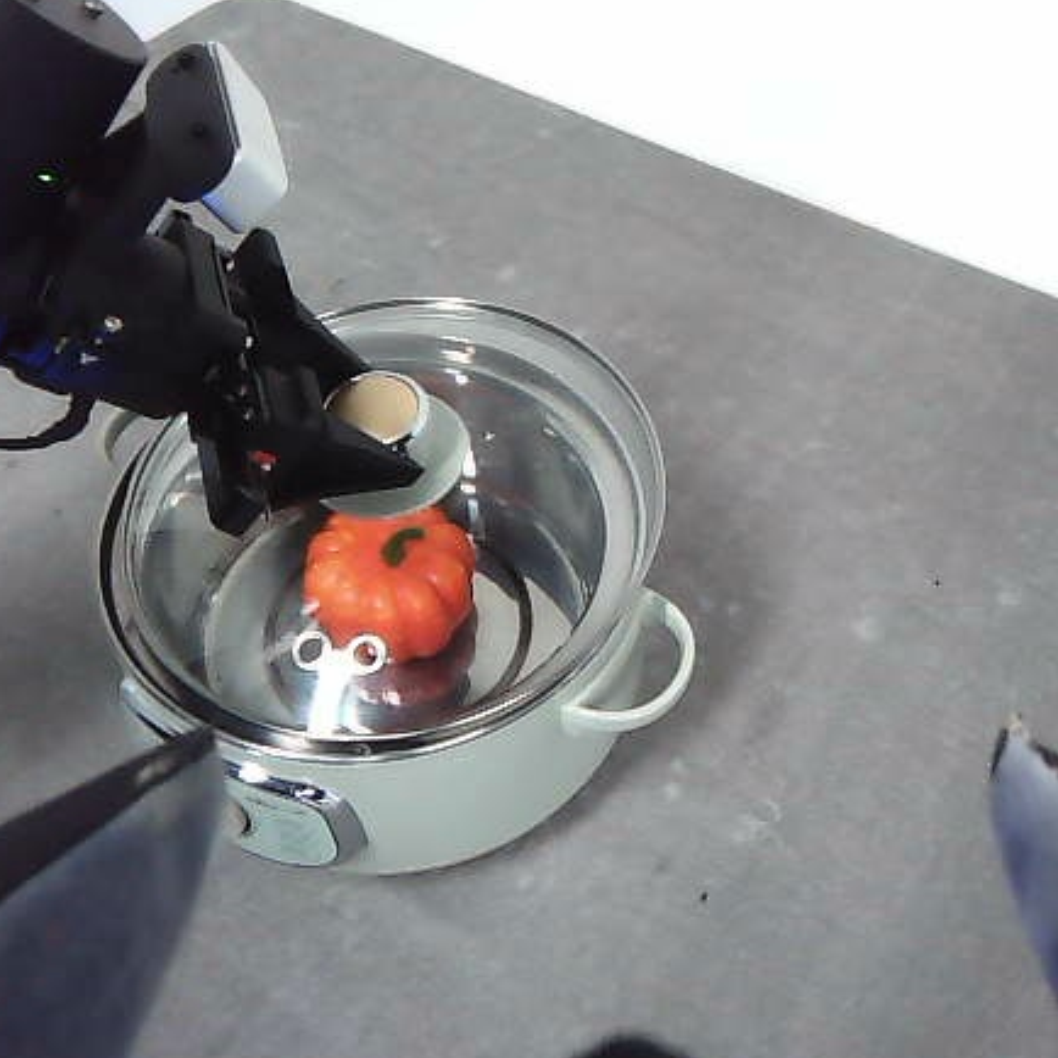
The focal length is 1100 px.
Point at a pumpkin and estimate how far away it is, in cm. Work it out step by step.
Position in the image: (388, 578)
Endpoints: (303, 585), (471, 585)
Span in pixels = 471 - 303 = 168 px
True span: about 7.8 cm
Distance = focal length * true span / span in pixels = 1100 * 7.8 / 168 = 51.1 cm
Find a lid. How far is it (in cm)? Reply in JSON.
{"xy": [530, 427], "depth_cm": 54.6}
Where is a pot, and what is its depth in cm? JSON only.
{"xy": [379, 766], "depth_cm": 41.9}
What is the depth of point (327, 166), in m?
0.85
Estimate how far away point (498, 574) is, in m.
0.59
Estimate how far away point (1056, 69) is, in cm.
68.4
